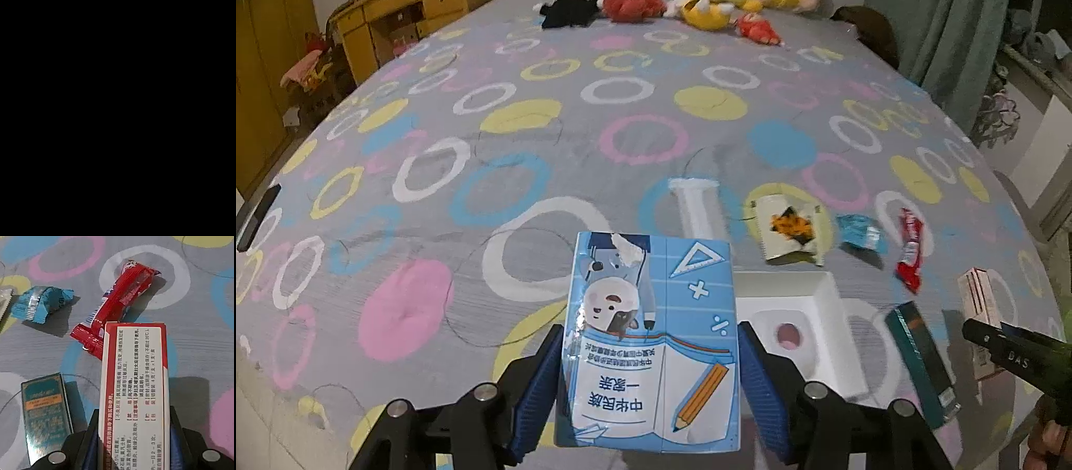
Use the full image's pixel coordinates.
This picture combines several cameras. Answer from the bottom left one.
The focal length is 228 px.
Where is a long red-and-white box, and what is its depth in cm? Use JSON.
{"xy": [135, 418], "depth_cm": 10.0}
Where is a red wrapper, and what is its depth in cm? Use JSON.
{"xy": [124, 303], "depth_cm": 20.1}
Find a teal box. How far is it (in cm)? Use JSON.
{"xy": [46, 414], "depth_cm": 15.1}
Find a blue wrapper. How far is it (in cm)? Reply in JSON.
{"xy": [42, 303], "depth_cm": 19.2}
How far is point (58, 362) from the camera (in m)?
0.194
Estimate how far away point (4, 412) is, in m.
0.171
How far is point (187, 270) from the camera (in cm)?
24.5
